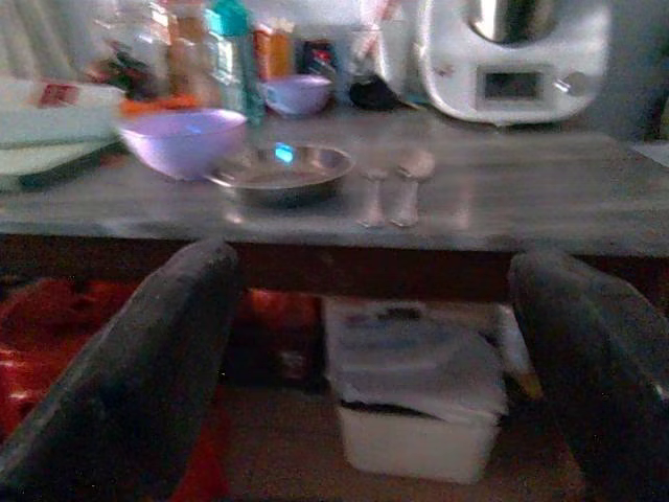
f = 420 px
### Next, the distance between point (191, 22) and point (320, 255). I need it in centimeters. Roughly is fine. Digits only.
77

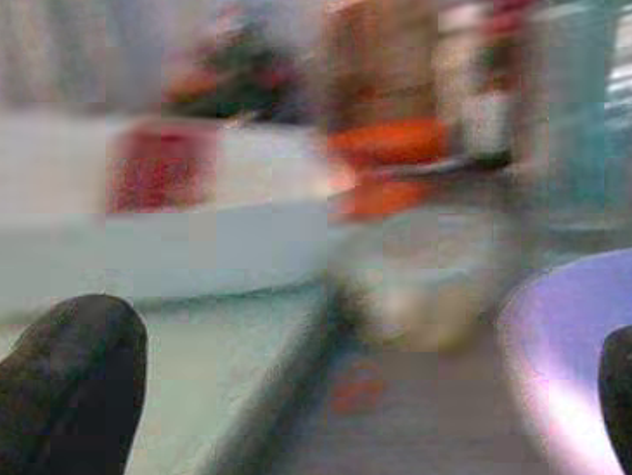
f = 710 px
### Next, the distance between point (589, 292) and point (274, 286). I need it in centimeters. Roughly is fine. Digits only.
16

